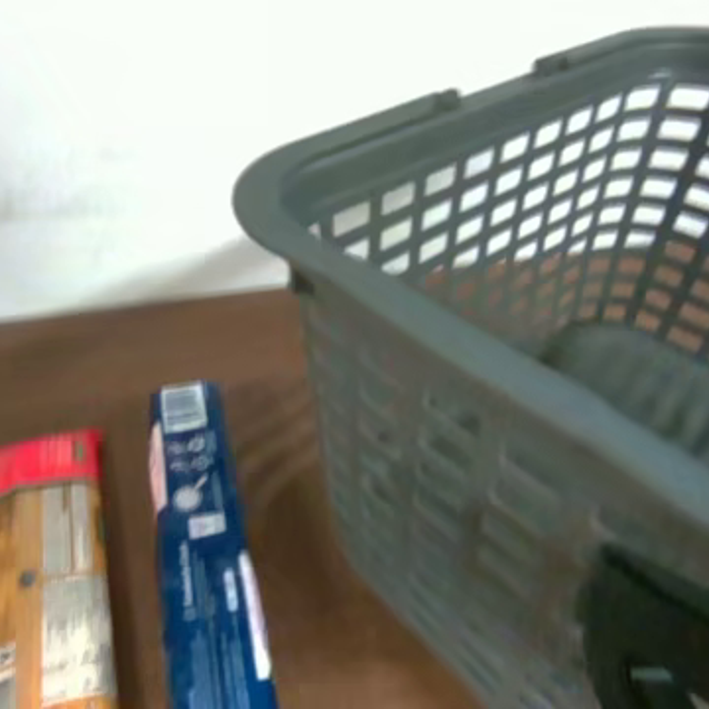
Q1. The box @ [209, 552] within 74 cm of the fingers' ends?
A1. yes

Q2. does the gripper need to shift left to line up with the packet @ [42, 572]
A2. yes

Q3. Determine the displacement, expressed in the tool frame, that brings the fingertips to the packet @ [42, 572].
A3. left 15.3 cm / down 24.3 cm / forward 24.6 cm

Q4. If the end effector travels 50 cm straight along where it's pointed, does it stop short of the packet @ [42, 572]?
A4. no

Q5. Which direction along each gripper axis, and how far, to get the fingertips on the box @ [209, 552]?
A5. left 3.7 cm / down 20.0 cm / forward 22.0 cm

